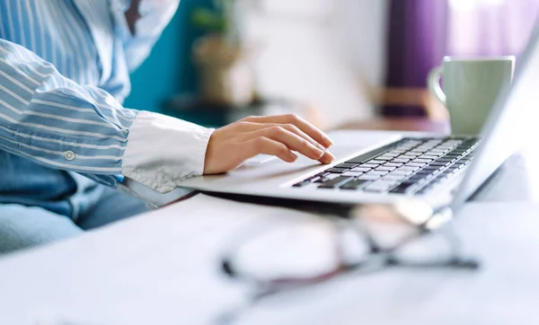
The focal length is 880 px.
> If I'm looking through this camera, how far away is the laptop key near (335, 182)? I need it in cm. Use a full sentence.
Measured from the camera, the laptop key near (335, 182) is 88.5 centimeters away.
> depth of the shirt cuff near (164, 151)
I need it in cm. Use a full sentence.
Along the camera's viewing axis, the shirt cuff near (164, 151) is 94.7 centimeters out.
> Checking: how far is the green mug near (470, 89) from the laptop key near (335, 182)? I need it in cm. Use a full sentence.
Measured in 3D, the distance from the green mug near (470, 89) to the laptop key near (335, 182) is 46.5 centimeters.
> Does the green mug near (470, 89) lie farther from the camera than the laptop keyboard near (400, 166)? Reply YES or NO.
YES
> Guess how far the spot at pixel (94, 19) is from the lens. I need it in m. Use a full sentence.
Seen from the camera, the spot at pixel (94, 19) lies at a depth of 1.194 meters.
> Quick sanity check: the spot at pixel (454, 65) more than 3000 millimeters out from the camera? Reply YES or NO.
NO
